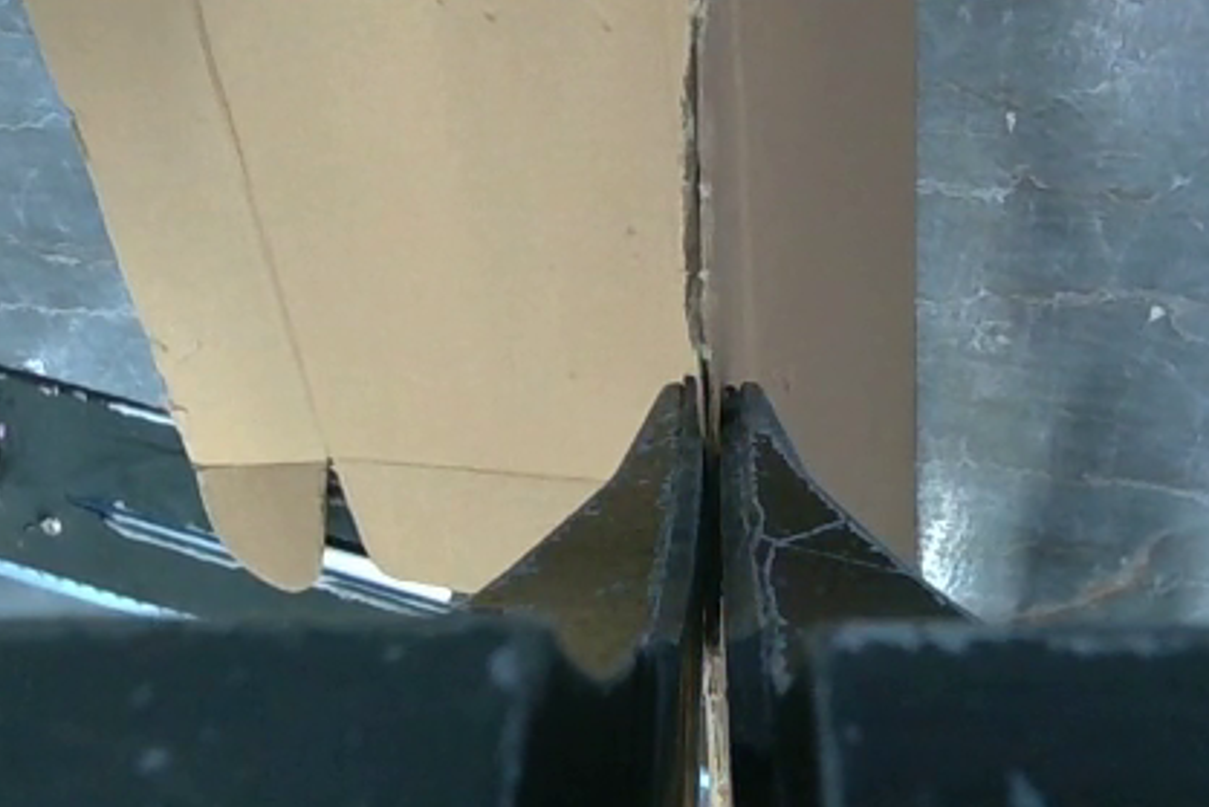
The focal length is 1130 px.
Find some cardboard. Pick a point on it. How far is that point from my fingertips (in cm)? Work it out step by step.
Where the fingertips would meet: pixel (714, 412), depth ≈ 14.9 cm
Cardboard: pixel (493, 120), depth ≈ 36.9 cm
Forward = object depth - fingertip depth = 36.9 - 14.9 = 22.0 cm
Right of the fingertips ≈ -7.5 cm
Down from the fingertips ≈ -7.0 cm
Distance = √(forward² + right² + down²) = √(22.0² + (-7.5)² + (-7.0)²) = 24.3 cm
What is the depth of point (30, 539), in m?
0.53
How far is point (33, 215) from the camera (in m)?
0.45
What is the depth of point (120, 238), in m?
0.41
